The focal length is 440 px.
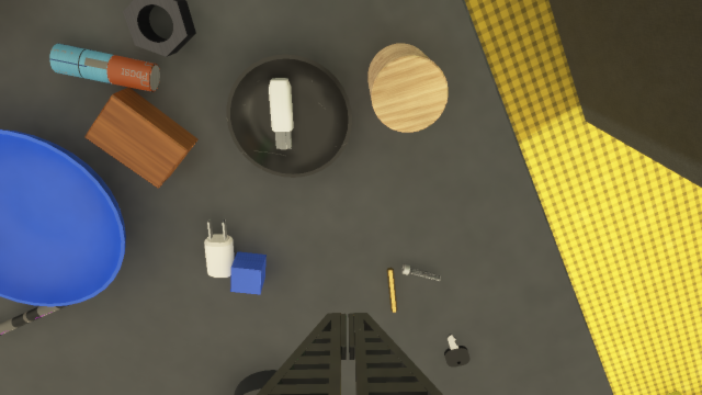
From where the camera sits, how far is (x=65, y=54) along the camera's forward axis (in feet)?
1.036

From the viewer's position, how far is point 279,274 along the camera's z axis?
42.1 centimetres

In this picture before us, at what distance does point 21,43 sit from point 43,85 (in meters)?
0.032

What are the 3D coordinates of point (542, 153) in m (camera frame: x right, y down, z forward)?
(0.556, -0.129, 1.286)

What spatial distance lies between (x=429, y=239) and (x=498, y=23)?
928mm

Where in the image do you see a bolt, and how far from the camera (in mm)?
(419,272), 412 mm

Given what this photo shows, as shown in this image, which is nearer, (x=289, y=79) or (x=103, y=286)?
(x=289, y=79)

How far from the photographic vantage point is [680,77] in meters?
0.742

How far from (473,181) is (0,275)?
0.419 meters

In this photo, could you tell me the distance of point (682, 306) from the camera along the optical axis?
152.9 centimetres

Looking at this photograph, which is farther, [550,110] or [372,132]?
[550,110]

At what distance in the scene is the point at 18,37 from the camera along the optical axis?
329mm

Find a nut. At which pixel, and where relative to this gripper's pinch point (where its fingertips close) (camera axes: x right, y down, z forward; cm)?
(147,33), offset (-14.4, -16.1, 15.6)

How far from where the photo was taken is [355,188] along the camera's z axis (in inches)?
15.04

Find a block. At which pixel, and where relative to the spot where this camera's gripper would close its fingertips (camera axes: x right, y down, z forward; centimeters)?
(248, 272), offset (-8.9, 2.2, 22.8)

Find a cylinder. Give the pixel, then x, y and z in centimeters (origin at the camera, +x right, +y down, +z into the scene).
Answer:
(406, 88), at (3.5, -6.9, 27.9)

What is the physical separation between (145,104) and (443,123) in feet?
0.769

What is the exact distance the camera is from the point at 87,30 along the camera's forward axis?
327 millimetres

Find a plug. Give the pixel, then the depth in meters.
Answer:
(281, 112), 0.333 meters

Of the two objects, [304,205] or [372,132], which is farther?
[304,205]

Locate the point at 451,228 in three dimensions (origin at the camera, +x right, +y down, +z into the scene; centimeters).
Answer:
(9.1, 2.8, 39.9)

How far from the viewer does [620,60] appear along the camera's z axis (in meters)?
0.909
